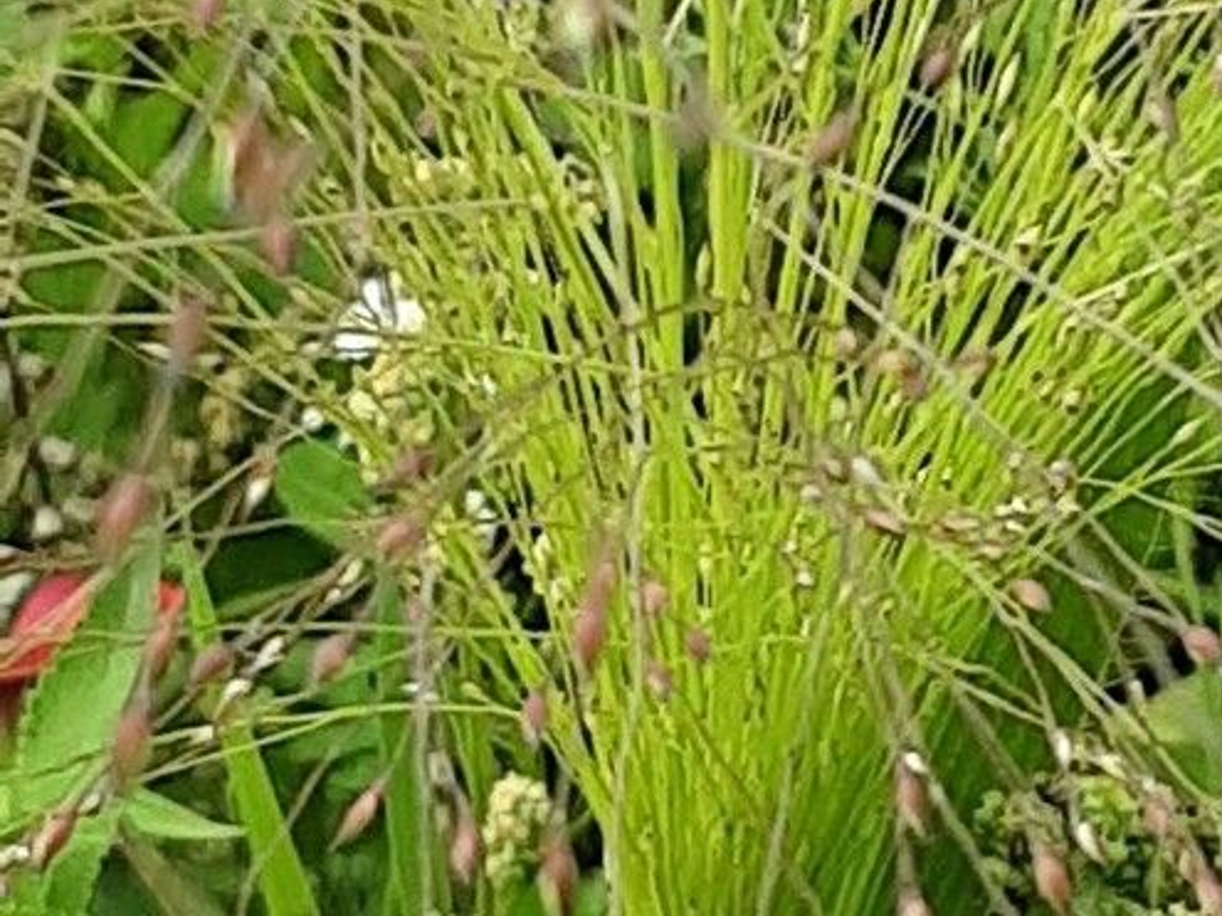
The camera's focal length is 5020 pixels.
the seed head near (132,741) depth (from camera) (cm): 43.9
the green leaf near (171,820) depth (from camera) (cm): 53.6
real distance the green leaf near (171,820) to the seed head near (132,741) (cm): 9.9
